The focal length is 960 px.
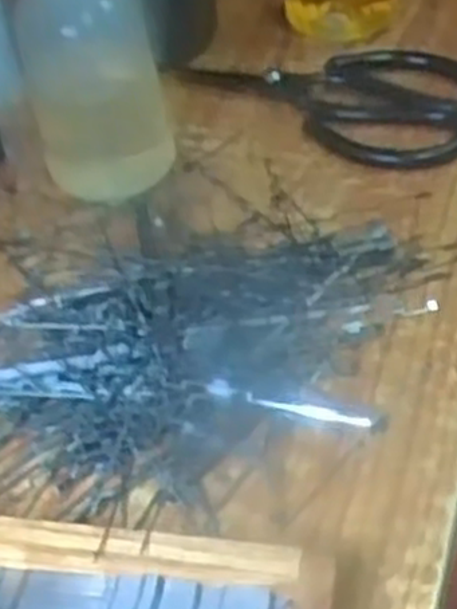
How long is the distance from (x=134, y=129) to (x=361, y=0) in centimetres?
20.0

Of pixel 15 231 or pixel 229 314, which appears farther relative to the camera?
pixel 15 231

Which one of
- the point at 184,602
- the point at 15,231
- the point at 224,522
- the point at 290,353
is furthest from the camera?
the point at 15,231

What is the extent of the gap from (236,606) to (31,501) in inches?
3.79

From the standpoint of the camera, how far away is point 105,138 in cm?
50.2

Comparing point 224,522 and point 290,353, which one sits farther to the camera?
point 290,353

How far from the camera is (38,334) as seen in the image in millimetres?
423

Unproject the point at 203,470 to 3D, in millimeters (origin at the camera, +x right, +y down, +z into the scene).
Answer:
(-9, 63, 364)

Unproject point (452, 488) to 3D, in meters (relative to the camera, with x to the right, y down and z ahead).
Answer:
(0.083, 0.069, 0.347)

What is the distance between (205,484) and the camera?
1.178ft

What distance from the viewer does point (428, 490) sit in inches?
13.69

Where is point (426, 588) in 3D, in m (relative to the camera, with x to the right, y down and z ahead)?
(0.068, 0.098, 0.319)

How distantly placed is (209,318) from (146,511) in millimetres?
92

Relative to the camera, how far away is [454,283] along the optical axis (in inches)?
16.97

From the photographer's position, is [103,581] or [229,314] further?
[229,314]

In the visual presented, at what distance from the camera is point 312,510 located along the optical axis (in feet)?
1.146

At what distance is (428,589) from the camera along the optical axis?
31.9cm

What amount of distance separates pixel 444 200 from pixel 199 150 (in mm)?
135

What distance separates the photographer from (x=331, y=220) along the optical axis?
468mm

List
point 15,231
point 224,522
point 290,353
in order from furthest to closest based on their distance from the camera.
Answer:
point 15,231, point 290,353, point 224,522

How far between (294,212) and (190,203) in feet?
0.169

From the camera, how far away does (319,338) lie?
1.342 ft

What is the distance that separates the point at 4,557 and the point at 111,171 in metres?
0.235
